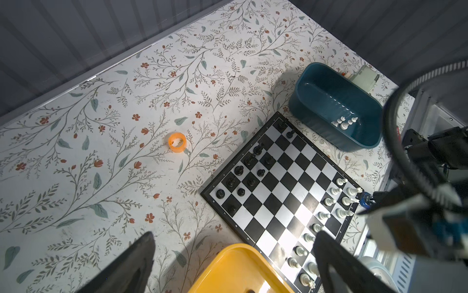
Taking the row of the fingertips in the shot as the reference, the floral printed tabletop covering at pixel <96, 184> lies above it.
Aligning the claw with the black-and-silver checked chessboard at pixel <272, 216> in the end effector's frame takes 0.083 m to the right and 0.189 m down.
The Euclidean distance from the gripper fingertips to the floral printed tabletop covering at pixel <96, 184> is 0.353 m.
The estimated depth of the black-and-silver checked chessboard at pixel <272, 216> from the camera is 0.345 m.
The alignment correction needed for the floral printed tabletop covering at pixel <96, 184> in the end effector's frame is 0.266 m to the left and 0.119 m down.
